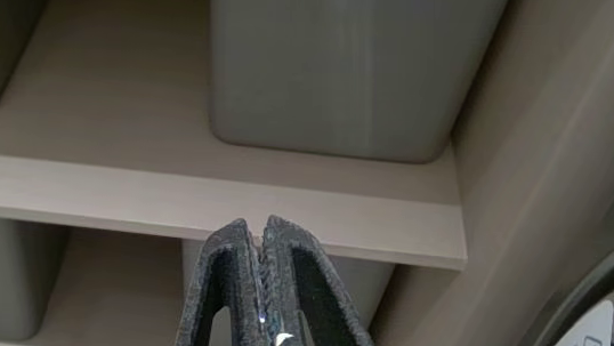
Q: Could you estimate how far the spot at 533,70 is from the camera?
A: 0.601 m
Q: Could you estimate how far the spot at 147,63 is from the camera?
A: 0.828 m
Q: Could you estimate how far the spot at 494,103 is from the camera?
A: 0.676 m
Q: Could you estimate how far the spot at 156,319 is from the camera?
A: 1.056 m
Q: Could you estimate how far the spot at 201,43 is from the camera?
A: 0.869 m
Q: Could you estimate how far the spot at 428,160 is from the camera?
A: 0.765 m
